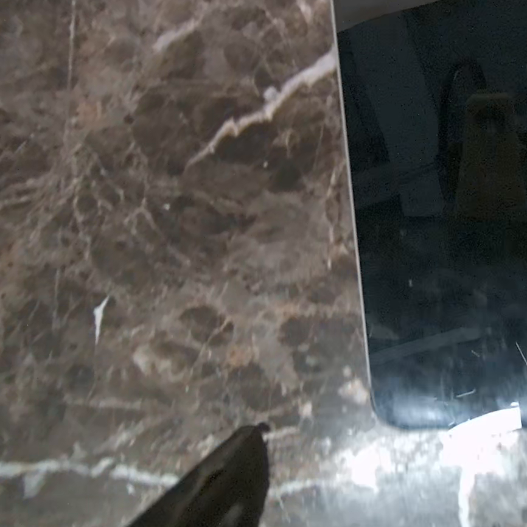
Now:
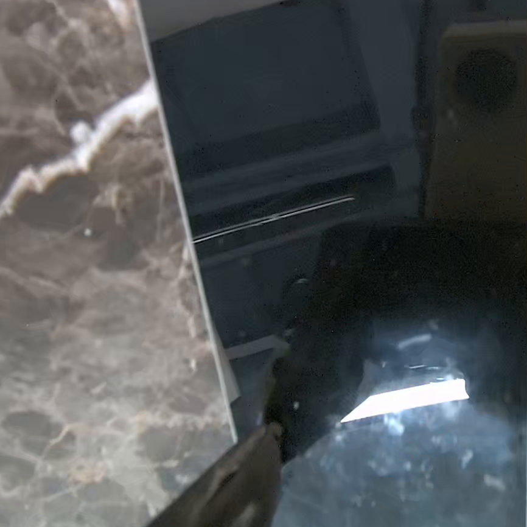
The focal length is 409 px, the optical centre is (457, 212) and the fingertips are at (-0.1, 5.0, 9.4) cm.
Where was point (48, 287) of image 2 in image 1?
[231, 206]
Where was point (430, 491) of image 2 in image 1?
[505, 352]
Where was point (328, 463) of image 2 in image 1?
[430, 331]
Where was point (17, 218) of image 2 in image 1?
[217, 155]
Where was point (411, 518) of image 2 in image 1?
[490, 376]
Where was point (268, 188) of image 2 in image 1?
[398, 126]
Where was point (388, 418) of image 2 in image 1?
[476, 292]
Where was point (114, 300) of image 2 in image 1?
[277, 215]
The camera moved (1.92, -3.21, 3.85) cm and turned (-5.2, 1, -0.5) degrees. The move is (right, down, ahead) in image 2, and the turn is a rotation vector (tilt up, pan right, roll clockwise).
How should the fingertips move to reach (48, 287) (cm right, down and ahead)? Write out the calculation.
Match in image 1: (231, 206)
Lens distortion: small
Without the rotation = (231, 206) rotated by (5.2, -1, 0.5) degrees = (220, 166)
Disparity in x = 220 - 48 = 172 px
Pixels from centre = 220 - 457 = -237 px
Depth = (focal length * move right - pixels from centre * move ahead) / disparity = (409 * 1.92 - (-237) * 3.85) / 172 = (785.28 - (-912.45)) / 172 = 1697.73 / 172 = 9.9 cm
Right of the camera ~ -10.0 cm
Down from the camera ~ 1.7 cm
Offset = (right, down, depth) - fingertips = (-10.0, 1.7, 9.9) - (-0.1, 5.0, 9.4) = (-9.9, -3.3, 0.5) cm
Between the fingers? no
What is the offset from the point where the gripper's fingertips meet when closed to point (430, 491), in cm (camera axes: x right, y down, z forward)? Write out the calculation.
Match in image 1: (505, 352)
Lens distortion: small
Without the rotation = (505, 352) rotated by (5.2, -1, 0.5) degrees = (496, 312)
Disparity in y = 312 - 491 = -179 px
Pixels from centre = 312 - 212 = 100 px
Depth = (focal length * move down - pixels from centre * move ahead) / disparity = (409 * (-3.21) - 100 * 3.85) / (-179) = (-1312.89 - 385) / (-179) = -1697.89 / (-179) = 9.5 cm
Right of the camera ~ -0.6 cm
Down from the camera ~ 6.1 cm
Offset = (right, down, depth) - fingertips = (-0.6, 6.1, 9.5) - (-0.1, 5.0, 9.4) = (-0.5, 1.1, 0.1) cm
Between the fingers? yes
